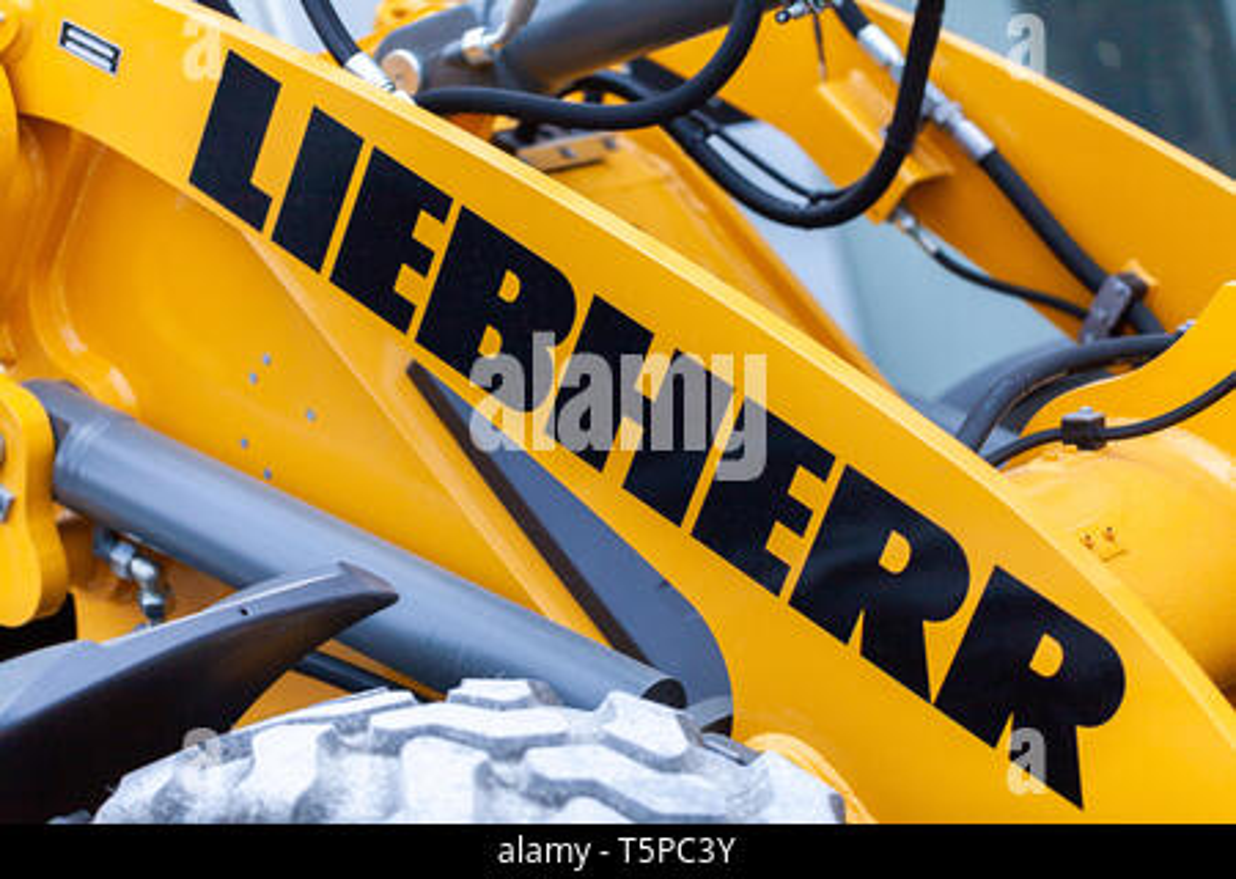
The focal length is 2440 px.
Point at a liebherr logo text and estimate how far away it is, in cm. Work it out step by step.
Location: (677, 476)
Opposite edges: (215, 113), (1097, 723)
Size in pixels = sqrt((1097 - 215)**2 + (723 - 113)**2) = 1072 px
True size ~ 90.0 cm
Distance = focal length * true size / size in pixels = 2440 * 90.0 / 1072 = 204.9 cm
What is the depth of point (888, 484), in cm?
198.3
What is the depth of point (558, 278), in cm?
215.2
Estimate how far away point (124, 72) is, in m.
2.43
